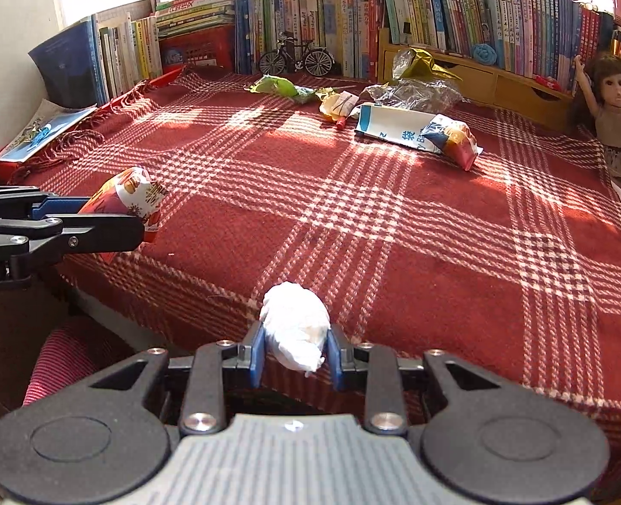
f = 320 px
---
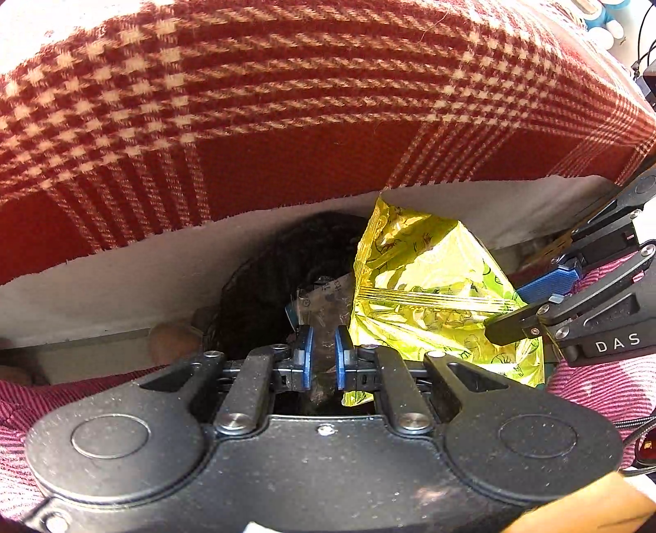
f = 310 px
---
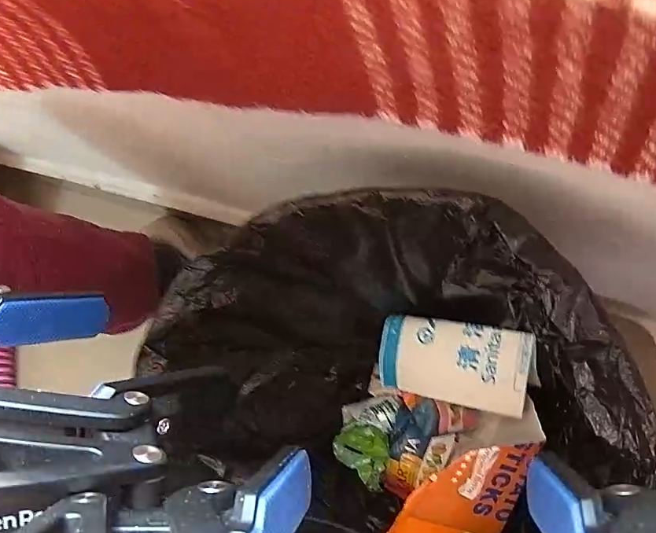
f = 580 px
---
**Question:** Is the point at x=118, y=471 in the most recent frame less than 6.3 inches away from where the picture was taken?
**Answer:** yes

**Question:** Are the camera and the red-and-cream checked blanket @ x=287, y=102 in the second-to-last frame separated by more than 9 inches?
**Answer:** no

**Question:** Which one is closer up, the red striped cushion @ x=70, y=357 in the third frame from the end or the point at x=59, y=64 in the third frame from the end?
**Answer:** the red striped cushion @ x=70, y=357 in the third frame from the end

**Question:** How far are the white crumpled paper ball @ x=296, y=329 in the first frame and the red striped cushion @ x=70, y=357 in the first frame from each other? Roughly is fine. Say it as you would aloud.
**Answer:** seventeen inches

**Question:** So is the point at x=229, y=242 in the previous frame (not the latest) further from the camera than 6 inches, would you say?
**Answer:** yes

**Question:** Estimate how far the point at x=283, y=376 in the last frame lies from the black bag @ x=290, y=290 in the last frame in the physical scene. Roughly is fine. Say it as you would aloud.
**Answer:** three inches

